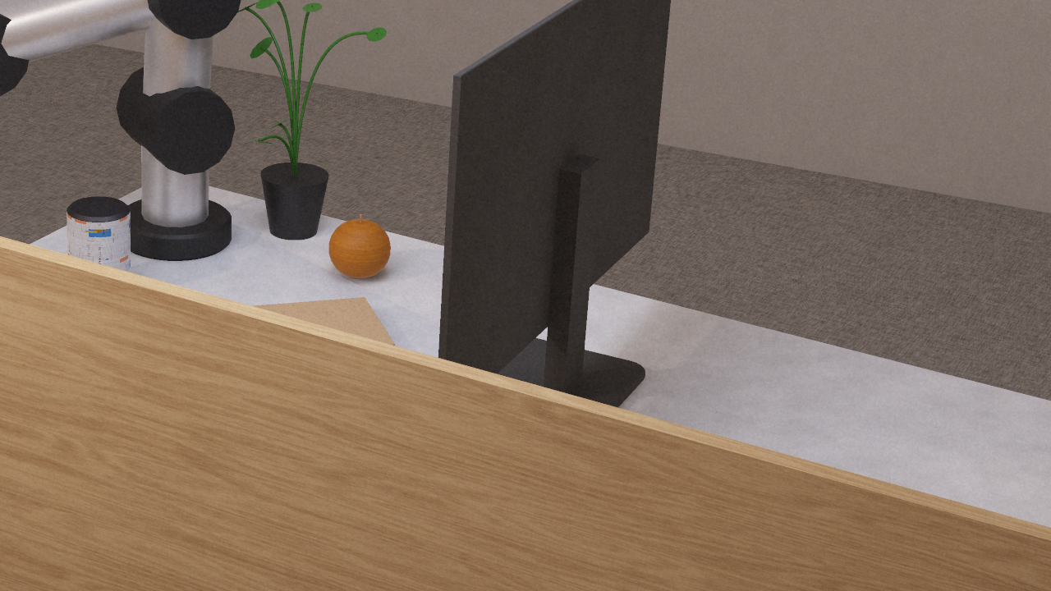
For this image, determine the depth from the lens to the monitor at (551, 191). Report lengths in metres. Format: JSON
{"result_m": 2.36}
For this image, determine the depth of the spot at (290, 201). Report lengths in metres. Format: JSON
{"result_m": 2.83}
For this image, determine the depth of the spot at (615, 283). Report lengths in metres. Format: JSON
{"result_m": 4.86}
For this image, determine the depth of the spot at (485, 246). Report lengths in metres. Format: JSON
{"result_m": 2.22}
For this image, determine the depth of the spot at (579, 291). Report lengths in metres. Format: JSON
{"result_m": 2.44}
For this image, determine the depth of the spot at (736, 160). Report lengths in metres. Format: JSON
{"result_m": 5.63}
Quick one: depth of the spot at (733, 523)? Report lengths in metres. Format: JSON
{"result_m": 1.77}
